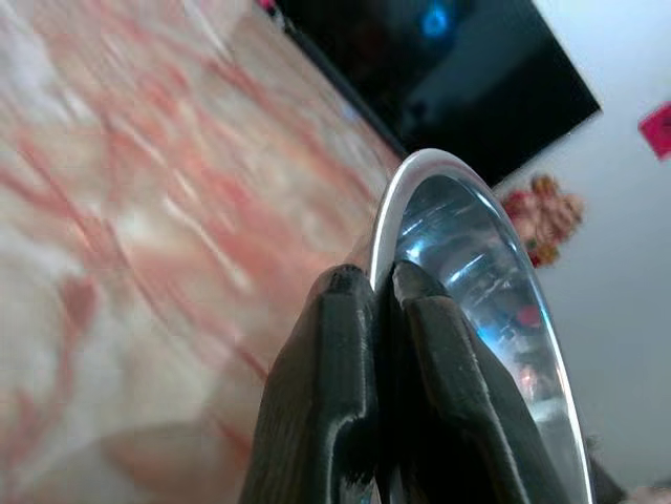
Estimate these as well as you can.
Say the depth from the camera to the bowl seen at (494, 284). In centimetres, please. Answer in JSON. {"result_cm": 19.8}
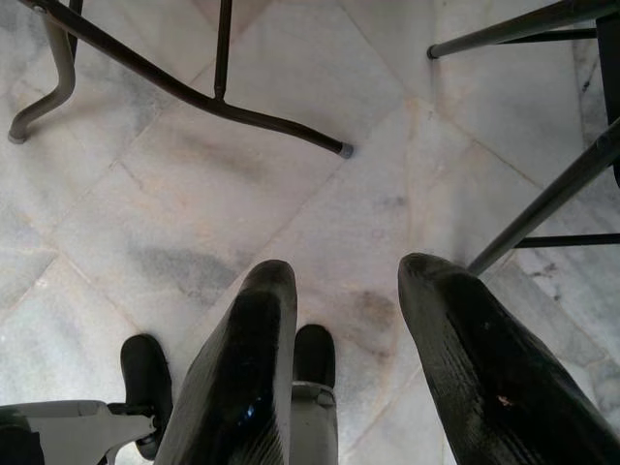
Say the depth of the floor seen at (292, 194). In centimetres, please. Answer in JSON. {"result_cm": 68.2}
